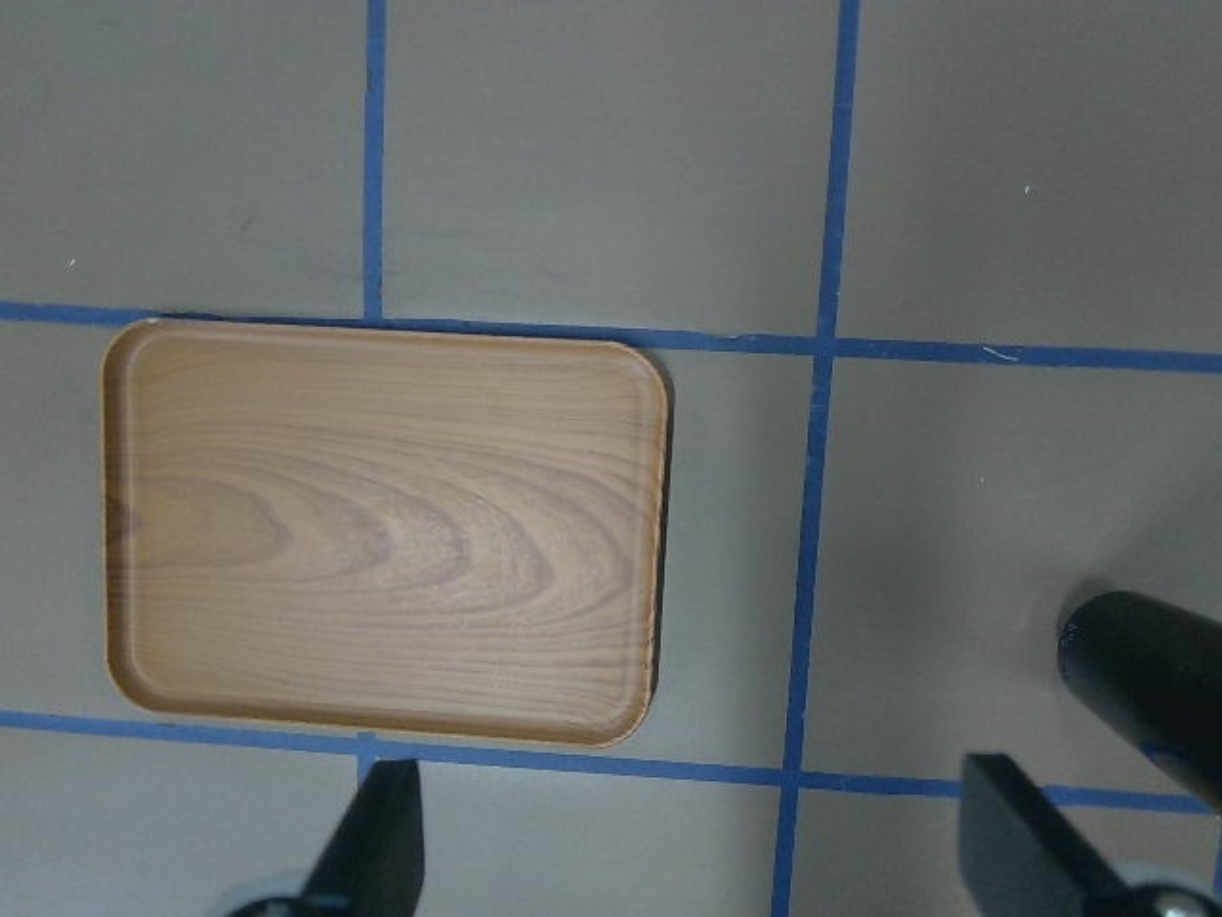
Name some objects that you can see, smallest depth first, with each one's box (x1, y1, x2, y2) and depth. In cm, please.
- black cylinder: [1058, 592, 1222, 812], 38.5 cm
- wooden tray: [103, 319, 668, 745], 49.3 cm

